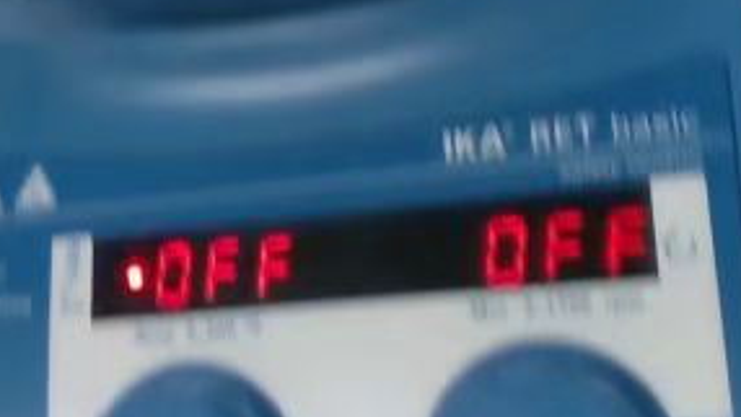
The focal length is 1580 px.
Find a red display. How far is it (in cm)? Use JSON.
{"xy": [516, 244], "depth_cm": 26.7}
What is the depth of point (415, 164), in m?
0.280
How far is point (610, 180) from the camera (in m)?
0.264
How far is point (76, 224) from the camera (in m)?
0.306
